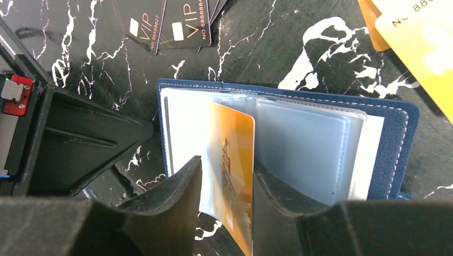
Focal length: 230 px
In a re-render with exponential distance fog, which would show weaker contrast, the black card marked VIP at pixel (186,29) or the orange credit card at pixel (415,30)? the black card marked VIP
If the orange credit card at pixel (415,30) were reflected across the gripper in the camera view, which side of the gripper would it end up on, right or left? left
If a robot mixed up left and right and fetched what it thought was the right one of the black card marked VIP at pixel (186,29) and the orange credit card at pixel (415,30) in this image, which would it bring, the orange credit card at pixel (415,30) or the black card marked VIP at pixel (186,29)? the black card marked VIP
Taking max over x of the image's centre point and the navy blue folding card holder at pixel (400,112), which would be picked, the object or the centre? the object
